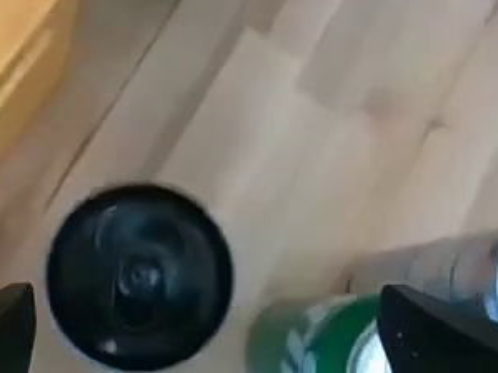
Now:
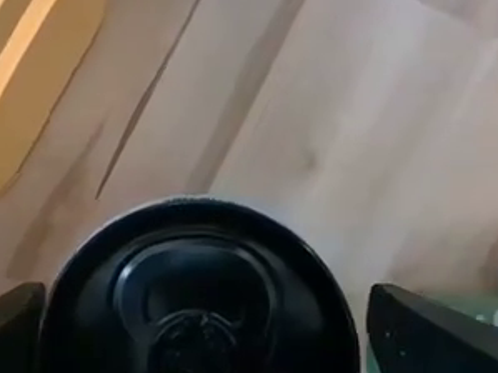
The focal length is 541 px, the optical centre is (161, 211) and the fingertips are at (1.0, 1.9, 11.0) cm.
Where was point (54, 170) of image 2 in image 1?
[8, 191]
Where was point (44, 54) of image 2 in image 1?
[22, 93]
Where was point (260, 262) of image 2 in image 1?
[182, 226]
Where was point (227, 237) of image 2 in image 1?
[164, 210]
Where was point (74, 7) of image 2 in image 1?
[46, 66]
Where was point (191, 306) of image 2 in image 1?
[144, 241]
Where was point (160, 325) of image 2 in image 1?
[124, 252]
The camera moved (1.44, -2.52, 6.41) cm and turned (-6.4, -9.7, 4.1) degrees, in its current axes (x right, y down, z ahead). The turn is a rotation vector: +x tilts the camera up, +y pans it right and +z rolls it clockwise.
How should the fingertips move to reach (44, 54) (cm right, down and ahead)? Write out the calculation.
Same point in image 1: (22, 93)
Lens distortion: small
Corrected for the turn = (22, 93) rotated by (6.4, 9.7, -4.1) degrees = (104, 40)
Parallax in x = 104 - 44 = 60 px
Pixels from centre = 104 - 161 = -57 px
Depth = (focal length * move right - pixels from centre * move ahead) / parallax = (541 * 1.44 - (-57) * 6.41) / 60 = (779.04 - (-365.37)) / 60 = 1144.41 / 60 = 19.1 cm
Right of the camera = (x - centre x) * depth / focal length = (44 - 161) * 19.1 / 541 = -4.1 cm
Down from the camera = (y - centre y) * depth / focal length = (54 - 211) * 19.1 / 541 = -5.5 cm
Offset = (right, down, depth) - fingertips = (-4.1, -5.5, 19.1) - (1.0, 1.9, 11.0) = (-5.1, -7.4, 8.1) cm
Would the fingertips close on that exact spot? no
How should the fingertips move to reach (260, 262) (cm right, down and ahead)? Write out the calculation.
Same point in image 1: (182, 226)
Lens distortion: small
Corrected for the turn = (182, 226) rotated by (6.4, 9.7, -4.1) degrees = (274, 160)
Parallax in y = 160 - 262 = -102 px
Pixels from centre = 160 - 211 = -51 px
Depth = (focal length * move down - pixels from centre * move ahead) / parallax = (541 * (-2.52) - (-51) * 6.41) / (-102) = (-1363.32 - (-326.91)) / (-102) = -1036.41 / (-102) = 10.2 cm
Right of the camera = (x - centre x) * depth / focal length = (260 - 161) * 10.2 / 541 = 1.9 cm
Down from the camera = (y - centre y) * depth / focal length = (262 - 211) * 10.2 / 541 = 1.0 cm
Offset = (right, down, depth) - fingertips = (1.9, 1.0, 10.2) - (1.0, 1.9, 11.0) = (0.9, -0.9, -0.8) cm
Would the fingertips close on that exact spot? maybe
